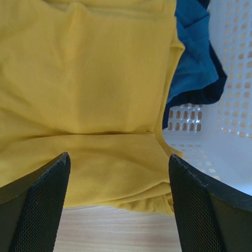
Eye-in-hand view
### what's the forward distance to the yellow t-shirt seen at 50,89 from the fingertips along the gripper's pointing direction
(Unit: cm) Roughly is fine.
~6 cm

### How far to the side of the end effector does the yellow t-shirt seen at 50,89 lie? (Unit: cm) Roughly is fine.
Left: 6 cm

